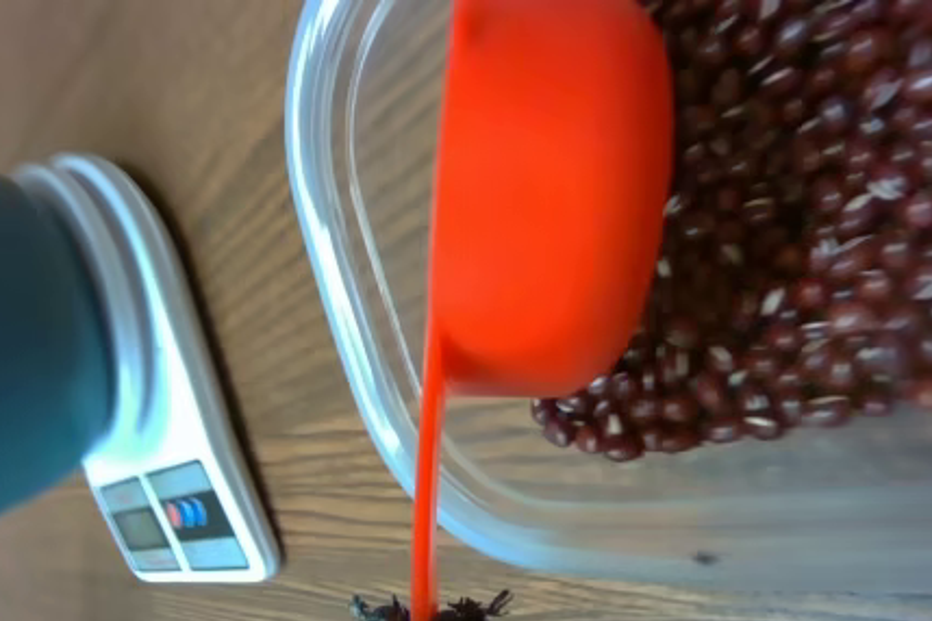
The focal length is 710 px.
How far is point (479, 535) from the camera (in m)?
0.127
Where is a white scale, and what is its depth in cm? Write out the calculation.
Position in the image: (166, 470)
Edges: (58, 155), (205, 579)
Span in pixels = √((205 - 58)² + (579 - 155)²) = 449 px
Physical span ≈ 21.4 cm
Depth = focal length × physical span / span in pixels = 710 × 21.4 / 449 = 33.8 cm
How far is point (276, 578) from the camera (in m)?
0.331
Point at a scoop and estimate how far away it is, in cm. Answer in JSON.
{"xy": [552, 159], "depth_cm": 9.6}
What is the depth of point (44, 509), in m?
0.562
